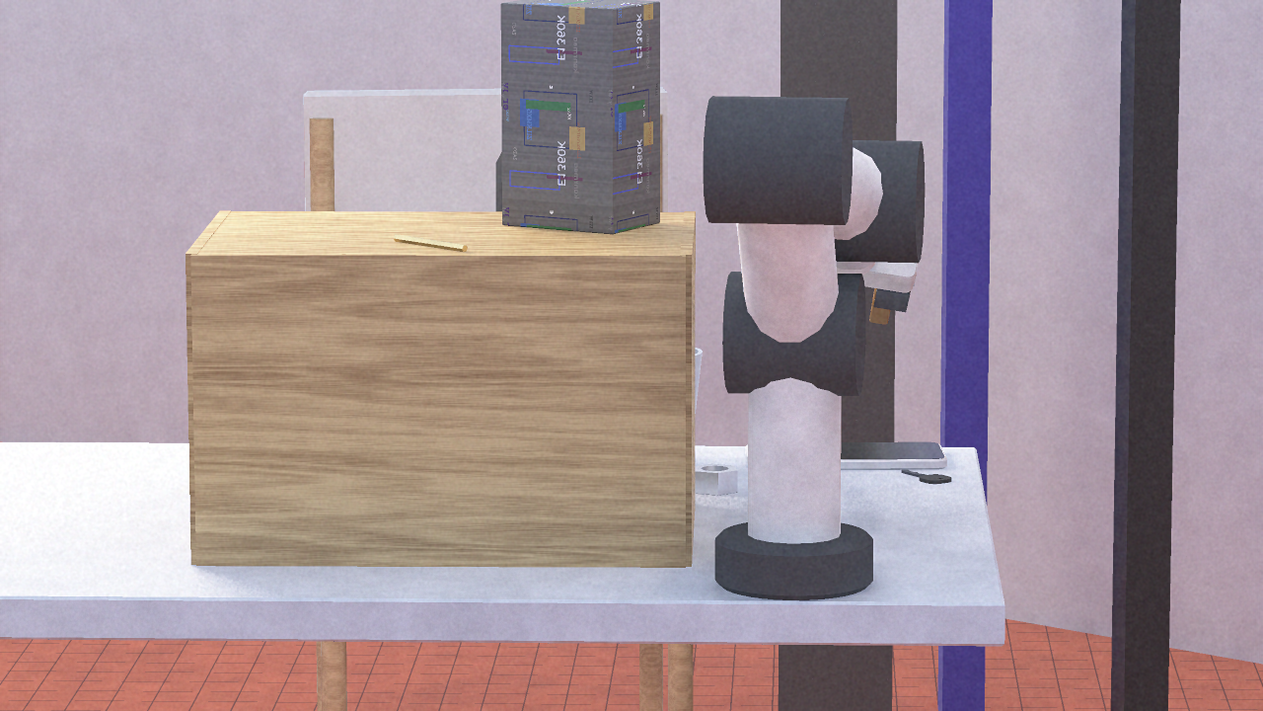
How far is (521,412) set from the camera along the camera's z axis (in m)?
3.237

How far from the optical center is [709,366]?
682.1 centimetres

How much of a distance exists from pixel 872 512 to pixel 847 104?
1.635ft

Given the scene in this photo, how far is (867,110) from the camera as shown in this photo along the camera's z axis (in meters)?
4.665

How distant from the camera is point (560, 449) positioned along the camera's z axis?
10.633ft

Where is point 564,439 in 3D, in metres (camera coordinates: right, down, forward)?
(-0.046, 0.058, 3.240)

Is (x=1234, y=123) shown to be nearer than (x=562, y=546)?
No

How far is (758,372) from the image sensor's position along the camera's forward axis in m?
3.143

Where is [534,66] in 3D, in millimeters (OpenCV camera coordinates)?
(-69, -205, 3330)

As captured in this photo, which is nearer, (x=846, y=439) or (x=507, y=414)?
(x=507, y=414)

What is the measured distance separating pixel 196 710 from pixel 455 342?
112.71 inches

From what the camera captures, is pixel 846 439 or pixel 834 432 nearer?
pixel 834 432

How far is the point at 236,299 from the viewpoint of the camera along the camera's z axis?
3229 millimetres

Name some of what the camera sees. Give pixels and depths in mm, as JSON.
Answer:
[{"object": "key", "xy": [928, 478], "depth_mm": 3550}, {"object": "nut", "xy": [716, 479], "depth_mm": 3500}]

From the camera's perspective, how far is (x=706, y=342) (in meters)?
6.819

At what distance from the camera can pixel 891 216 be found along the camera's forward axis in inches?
123.54

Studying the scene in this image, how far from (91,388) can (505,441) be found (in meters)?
4.516

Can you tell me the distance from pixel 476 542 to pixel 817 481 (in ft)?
0.836
